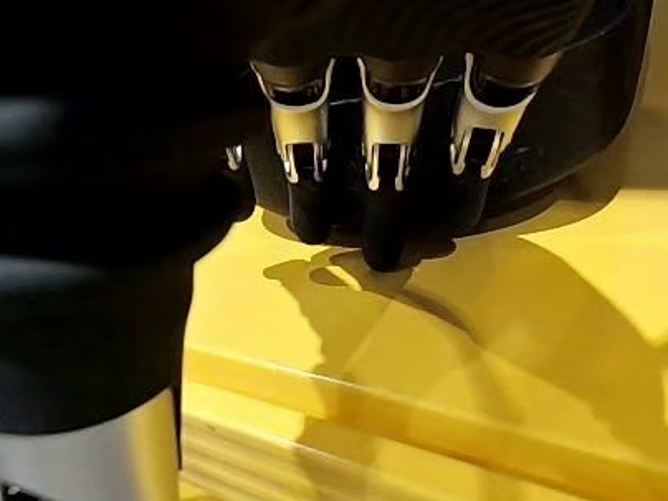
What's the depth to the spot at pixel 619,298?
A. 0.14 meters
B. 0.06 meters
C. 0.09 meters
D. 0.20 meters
A. 0.14 meters
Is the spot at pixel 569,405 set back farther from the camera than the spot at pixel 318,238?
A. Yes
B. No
B. No
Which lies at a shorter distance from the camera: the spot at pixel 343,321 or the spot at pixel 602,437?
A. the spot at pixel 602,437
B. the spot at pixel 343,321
A. the spot at pixel 602,437
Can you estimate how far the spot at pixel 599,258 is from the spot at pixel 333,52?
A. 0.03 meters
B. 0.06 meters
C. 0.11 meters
C. 0.11 meters
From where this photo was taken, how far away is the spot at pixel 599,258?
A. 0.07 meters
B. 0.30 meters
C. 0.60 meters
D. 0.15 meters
D. 0.15 meters
